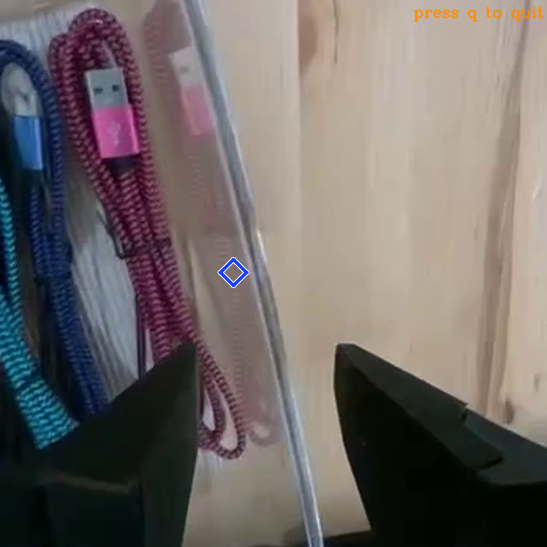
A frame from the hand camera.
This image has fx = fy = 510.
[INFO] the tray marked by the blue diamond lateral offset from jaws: left: 0.7 centimeters
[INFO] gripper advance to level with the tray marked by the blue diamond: 10.4 centimeters
